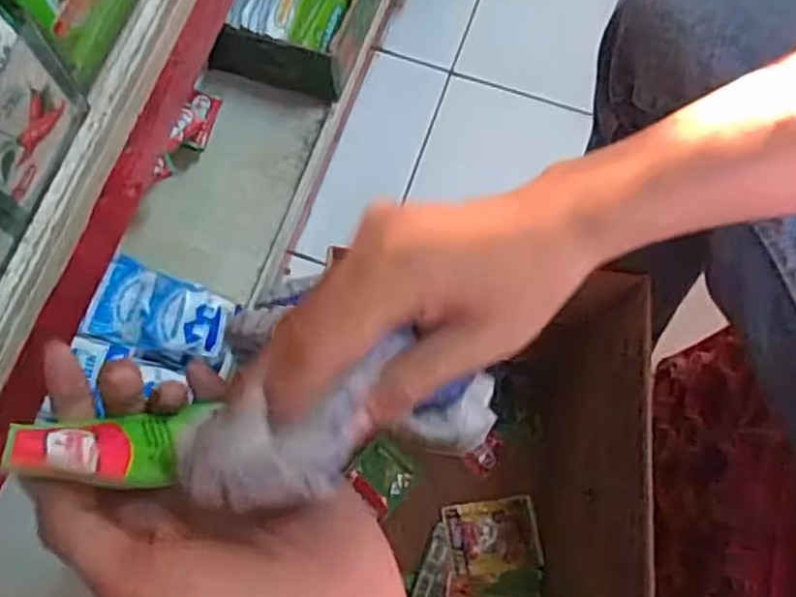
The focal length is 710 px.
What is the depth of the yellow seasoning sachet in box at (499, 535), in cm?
72.9
